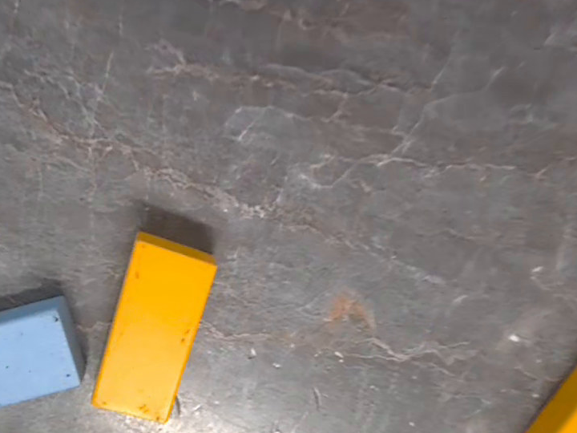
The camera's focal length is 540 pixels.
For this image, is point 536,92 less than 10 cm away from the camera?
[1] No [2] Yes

1

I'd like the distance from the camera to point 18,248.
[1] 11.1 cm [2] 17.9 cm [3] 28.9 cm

2

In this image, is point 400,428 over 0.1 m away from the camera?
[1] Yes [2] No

1

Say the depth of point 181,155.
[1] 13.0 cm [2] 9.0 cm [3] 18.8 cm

3

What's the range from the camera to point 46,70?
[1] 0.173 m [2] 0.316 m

1

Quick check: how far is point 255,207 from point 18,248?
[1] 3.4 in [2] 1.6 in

1

